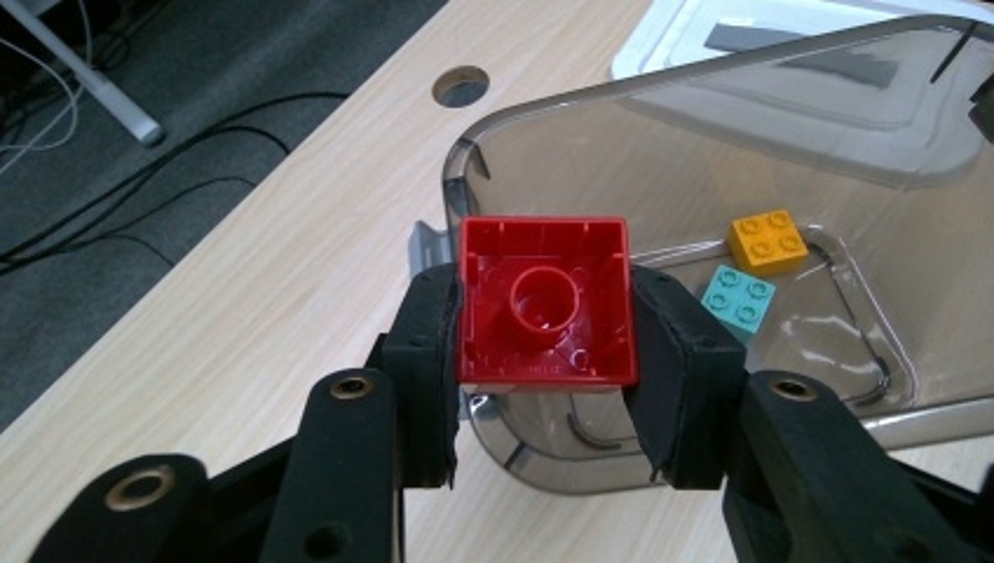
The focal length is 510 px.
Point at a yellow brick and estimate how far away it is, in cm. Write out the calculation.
Location: (767, 245)
Edges: (760, 214), (774, 276)
Size in the image = √((774 − 760)² + (276 − 214)²) = 64 px
Actual size ≈ 3.7 cm
Distance = focal length × actual size / size in the image = 510 × 3.7 / 64 = 29.5 cm
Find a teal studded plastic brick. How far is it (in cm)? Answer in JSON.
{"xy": [737, 299], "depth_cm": 27.8}
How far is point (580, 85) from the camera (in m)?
0.406
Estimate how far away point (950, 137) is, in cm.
23.9
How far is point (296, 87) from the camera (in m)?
1.433
